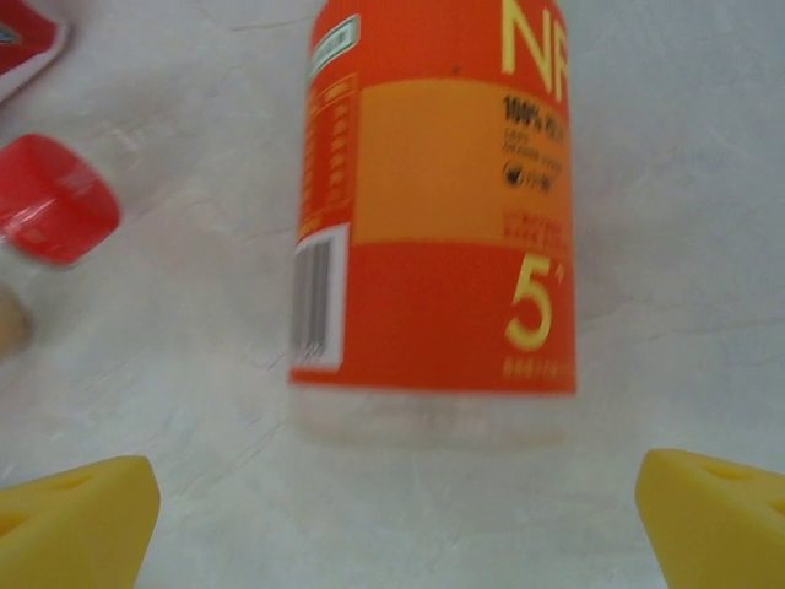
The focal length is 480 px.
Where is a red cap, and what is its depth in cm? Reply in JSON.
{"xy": [55, 198], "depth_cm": 11.3}
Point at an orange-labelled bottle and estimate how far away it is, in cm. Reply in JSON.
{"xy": [442, 221], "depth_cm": 7.7}
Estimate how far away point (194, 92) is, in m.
0.15
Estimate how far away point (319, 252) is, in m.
0.09
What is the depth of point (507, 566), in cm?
12.8
